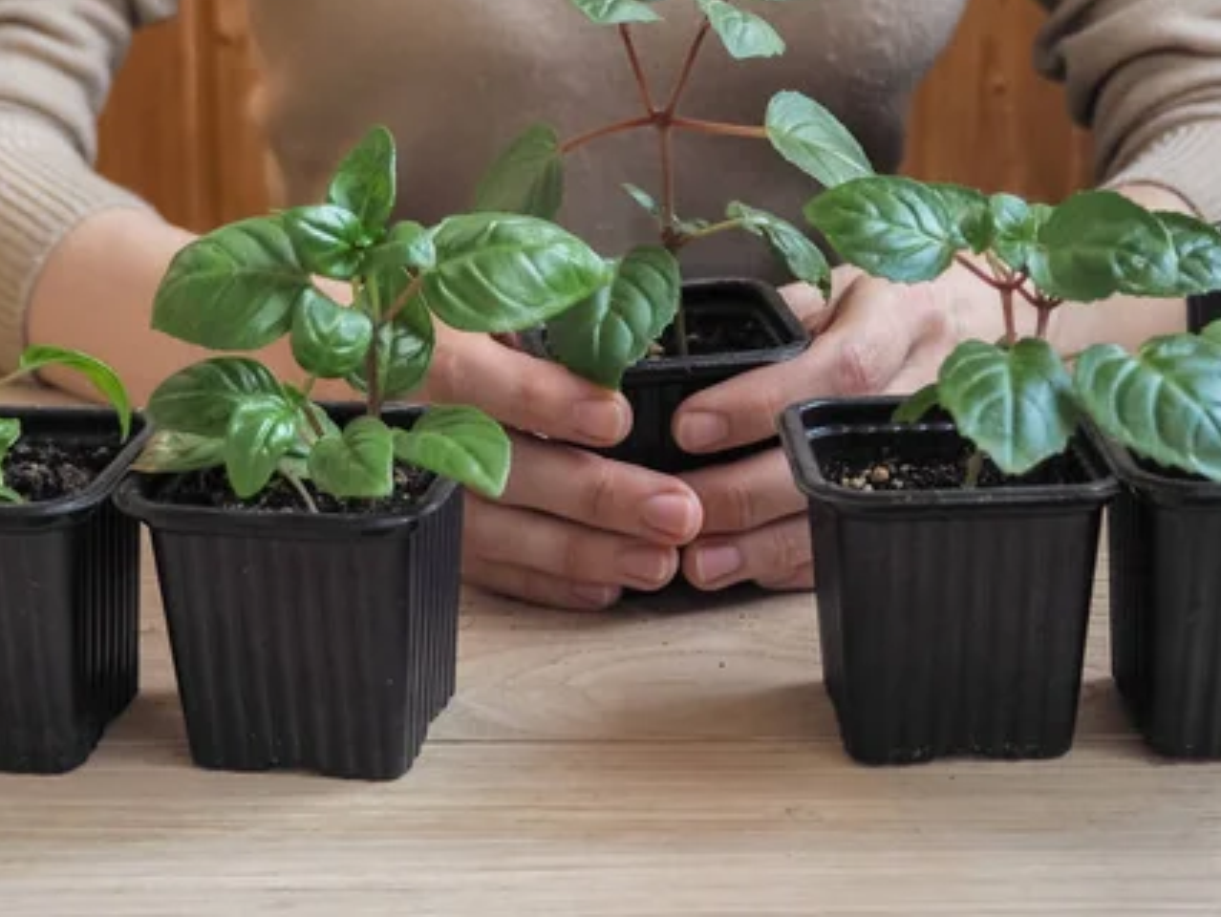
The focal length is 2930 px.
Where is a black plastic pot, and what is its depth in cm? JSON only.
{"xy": [308, 629], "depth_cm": 80.3}
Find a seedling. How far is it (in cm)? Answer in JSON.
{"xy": [786, 127], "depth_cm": 84.9}
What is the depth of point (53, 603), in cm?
80.5
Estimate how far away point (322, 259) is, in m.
0.79
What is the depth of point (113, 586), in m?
0.84
